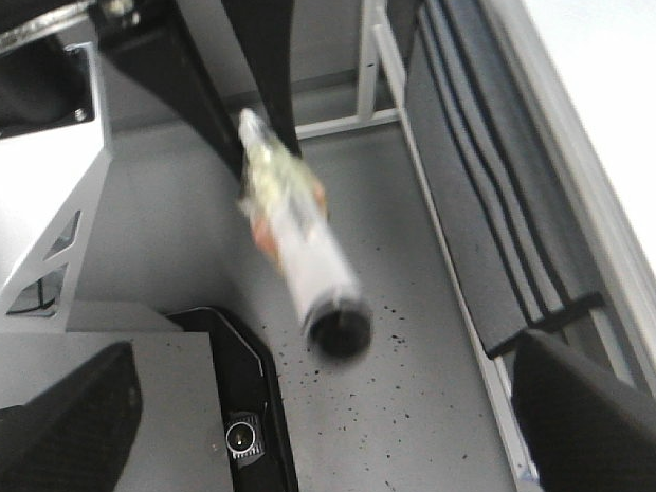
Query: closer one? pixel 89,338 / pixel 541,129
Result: pixel 541,129
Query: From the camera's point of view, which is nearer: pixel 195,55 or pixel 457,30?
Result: pixel 195,55
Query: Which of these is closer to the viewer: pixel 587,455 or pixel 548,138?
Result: pixel 587,455
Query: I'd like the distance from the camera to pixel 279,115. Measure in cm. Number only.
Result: 18.0
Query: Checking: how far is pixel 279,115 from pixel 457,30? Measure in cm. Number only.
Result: 39.8
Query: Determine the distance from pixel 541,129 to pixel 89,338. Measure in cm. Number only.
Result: 53.0
